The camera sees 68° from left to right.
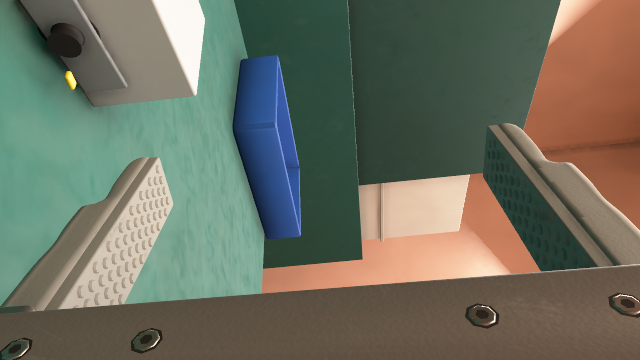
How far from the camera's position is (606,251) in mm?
96

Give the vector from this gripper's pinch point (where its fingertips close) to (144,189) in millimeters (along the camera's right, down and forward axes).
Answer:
(-56, 8, -17)

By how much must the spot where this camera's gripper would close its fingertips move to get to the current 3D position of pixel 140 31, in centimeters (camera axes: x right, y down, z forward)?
(-10.2, -7.9, 10.0)

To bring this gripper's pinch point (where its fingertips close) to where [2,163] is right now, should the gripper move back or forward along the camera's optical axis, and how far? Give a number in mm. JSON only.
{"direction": "forward", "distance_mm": 59}

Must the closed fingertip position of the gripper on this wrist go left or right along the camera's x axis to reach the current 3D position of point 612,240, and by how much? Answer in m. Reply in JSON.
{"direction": "right", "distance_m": 0.060}

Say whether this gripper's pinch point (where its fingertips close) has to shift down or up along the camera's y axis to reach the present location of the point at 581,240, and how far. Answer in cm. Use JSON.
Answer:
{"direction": "down", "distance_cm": 1.8}

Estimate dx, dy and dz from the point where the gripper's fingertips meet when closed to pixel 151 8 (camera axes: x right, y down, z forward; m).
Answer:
(-0.091, -0.087, 0.089)

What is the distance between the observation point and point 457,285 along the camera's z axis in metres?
0.075

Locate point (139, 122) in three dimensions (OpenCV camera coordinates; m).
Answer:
(-0.147, -0.047, 0.384)

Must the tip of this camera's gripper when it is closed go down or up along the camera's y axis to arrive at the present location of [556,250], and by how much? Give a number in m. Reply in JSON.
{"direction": "down", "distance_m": 0.021}

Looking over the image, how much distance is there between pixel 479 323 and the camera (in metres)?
0.068

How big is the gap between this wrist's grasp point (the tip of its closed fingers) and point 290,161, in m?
0.885

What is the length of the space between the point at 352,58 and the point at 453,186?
0.592 meters

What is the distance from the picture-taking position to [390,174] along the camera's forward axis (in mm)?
1360

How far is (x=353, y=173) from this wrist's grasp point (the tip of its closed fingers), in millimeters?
1146

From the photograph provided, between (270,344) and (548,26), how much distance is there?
1150mm

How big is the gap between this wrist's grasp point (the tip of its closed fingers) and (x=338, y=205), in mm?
1245

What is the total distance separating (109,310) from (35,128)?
213 millimetres

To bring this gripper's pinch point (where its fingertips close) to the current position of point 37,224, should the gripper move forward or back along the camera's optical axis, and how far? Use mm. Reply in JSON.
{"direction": "forward", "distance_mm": 80}

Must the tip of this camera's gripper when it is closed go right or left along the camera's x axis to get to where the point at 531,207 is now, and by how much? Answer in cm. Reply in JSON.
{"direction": "right", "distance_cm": 5.5}
